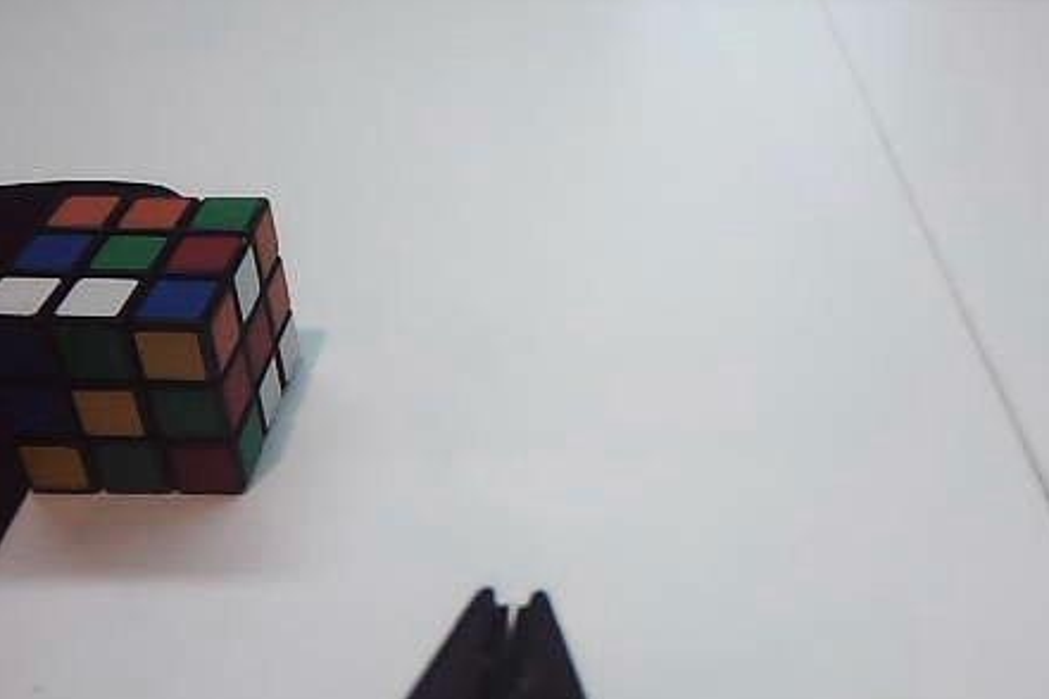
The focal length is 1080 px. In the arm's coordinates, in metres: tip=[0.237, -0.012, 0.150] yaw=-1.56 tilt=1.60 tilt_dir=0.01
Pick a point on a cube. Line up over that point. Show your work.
Cube: at (136, 329)
Where the gripper would land: below the image
Offset right in the image ≈ -0.106 m
Offset up in the image ≈ 0.143 m
Image right, in the arm's axes = (cos(yaw), sin(yaw)) = (cos(-1.56), sin(-1.56)) = (0.011, -1.000)
Image up, in the arm's axes = (-sin(yaw), cos(yaw)) = (1.000, 0.011)
Move = offset right × image right + offset up × image up = -0.106 × (0.011, -1.000) + 0.143 × (1.000, 0.011) = (0.142, 0.108) m
New position = tip + move = (0.237, -0.012) + (0.142, 0.108) = (0.379, 0.096) m
Length of the move = √(0.142² + 0.108²) = 0.178 m
Lined up before moving (within 0.02 m)? 0.178 ≥ 0.02, so no
